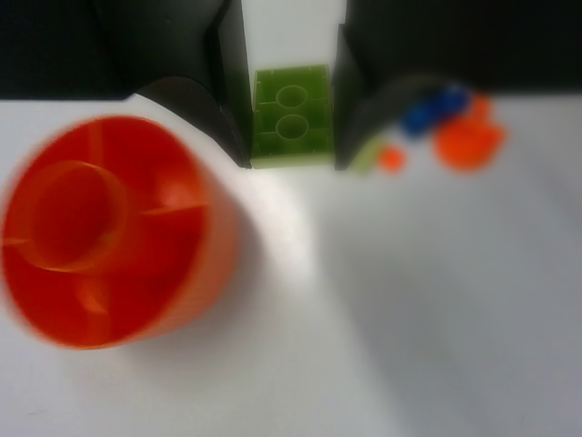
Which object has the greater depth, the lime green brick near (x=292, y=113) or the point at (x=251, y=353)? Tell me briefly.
The point at (x=251, y=353), I'd say.
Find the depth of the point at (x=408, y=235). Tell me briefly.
I'd say 279 mm.
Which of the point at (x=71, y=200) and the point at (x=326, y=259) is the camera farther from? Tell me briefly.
The point at (x=326, y=259) is further away.
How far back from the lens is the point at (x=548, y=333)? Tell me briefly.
About 249 mm.
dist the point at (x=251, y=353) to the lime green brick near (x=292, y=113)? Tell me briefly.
approx 209 mm
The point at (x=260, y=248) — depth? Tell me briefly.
I'd say 296 mm.
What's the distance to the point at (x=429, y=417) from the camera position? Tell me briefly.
I'd estimate 249 mm.
